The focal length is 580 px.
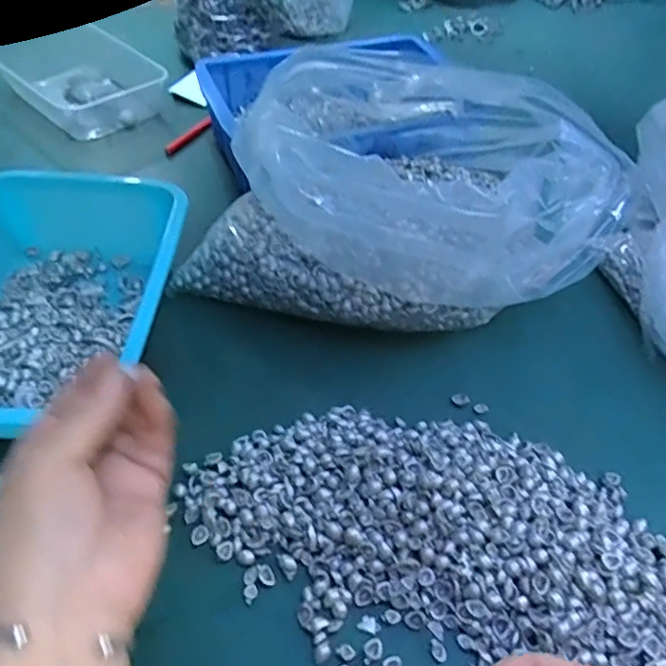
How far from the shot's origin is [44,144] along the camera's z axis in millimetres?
698

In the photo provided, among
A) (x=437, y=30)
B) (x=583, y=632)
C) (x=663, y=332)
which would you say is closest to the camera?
(x=583, y=632)

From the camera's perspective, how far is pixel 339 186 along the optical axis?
0.410 m

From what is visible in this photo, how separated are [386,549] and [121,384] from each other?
20.6 cm

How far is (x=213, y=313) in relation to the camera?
0.532 m

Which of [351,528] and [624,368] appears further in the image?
[624,368]

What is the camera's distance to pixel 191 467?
419mm

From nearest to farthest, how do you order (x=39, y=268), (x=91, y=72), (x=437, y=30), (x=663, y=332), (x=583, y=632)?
(x=583, y=632) < (x=663, y=332) < (x=39, y=268) < (x=91, y=72) < (x=437, y=30)

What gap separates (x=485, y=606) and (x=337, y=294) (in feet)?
0.823

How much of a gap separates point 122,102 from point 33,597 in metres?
0.675

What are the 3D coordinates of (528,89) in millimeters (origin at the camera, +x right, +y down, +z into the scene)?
(158, -196, 472)

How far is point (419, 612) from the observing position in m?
0.363

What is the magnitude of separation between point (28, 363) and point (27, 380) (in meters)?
0.017

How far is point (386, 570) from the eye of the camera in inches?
14.80

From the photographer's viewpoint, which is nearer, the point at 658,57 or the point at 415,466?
the point at 415,466

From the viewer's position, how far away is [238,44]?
0.801 m

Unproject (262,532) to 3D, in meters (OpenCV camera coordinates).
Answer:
(-0.047, 0.134, 0.391)

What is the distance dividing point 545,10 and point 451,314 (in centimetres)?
82.6

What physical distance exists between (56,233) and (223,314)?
182 mm

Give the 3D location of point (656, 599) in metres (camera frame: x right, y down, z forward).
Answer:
(0.201, 0.166, 0.363)

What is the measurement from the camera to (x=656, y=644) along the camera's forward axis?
349 mm

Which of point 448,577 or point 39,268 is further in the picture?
point 39,268

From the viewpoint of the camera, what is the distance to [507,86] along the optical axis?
1.572 ft
